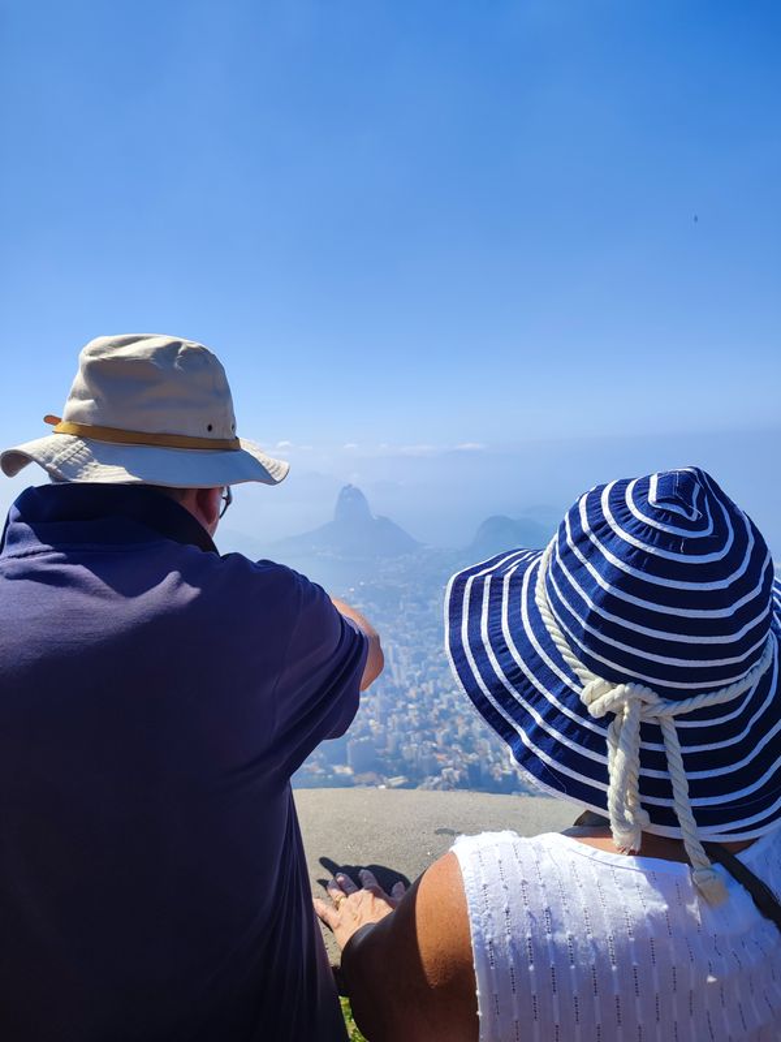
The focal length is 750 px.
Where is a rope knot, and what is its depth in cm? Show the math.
Position in the image: (620, 698)
Edge pixels: (581, 694), (661, 704)
Size in the image = √((661 − 581)² + (704 − 694)²) = 81 px
Physical size ≈ 8.0 cm
Distance = focal length × physical size / size in the image = 750 × 8.0 / 81 = 74.1 cm
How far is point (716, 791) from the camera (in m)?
0.742
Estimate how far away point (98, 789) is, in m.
0.741
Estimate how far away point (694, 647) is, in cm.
71.9
